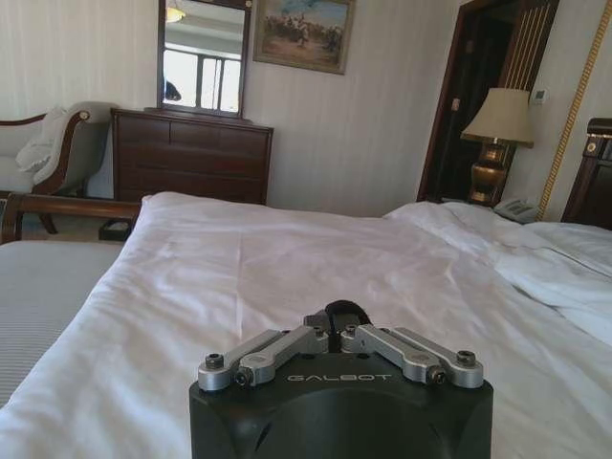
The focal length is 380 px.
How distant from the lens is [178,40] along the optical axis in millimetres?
2962

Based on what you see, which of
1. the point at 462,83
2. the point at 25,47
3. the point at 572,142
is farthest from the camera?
the point at 462,83

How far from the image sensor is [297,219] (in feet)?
4.629

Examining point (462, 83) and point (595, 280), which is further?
point (462, 83)

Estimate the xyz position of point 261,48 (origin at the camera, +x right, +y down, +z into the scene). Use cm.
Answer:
(-38.2, -154.9, 312.0)

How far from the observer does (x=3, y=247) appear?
49.68 inches

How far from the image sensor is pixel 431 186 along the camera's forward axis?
3.652 meters

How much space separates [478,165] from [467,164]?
1.100 meters

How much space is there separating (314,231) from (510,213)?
1.398 metres

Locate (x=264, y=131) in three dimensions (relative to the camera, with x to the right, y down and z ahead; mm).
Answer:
(-330, -789, 2888)

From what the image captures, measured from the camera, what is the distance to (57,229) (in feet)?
8.710

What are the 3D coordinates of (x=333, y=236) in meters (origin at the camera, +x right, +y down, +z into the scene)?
(0.086, 0.008, 1.259)

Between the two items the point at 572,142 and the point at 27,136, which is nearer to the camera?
the point at 572,142

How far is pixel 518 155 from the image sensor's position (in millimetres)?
2490

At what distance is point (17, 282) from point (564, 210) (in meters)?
2.462

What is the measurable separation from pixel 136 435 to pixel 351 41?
11.262ft

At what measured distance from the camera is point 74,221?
9.332 ft

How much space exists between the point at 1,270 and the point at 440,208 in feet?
5.353

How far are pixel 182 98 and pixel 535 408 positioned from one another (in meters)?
3.198

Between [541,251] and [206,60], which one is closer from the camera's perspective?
[541,251]

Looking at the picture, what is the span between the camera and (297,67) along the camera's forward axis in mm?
3225

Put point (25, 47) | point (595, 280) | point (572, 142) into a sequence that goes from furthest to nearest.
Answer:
point (25, 47)
point (572, 142)
point (595, 280)

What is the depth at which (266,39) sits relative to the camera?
10.193 feet
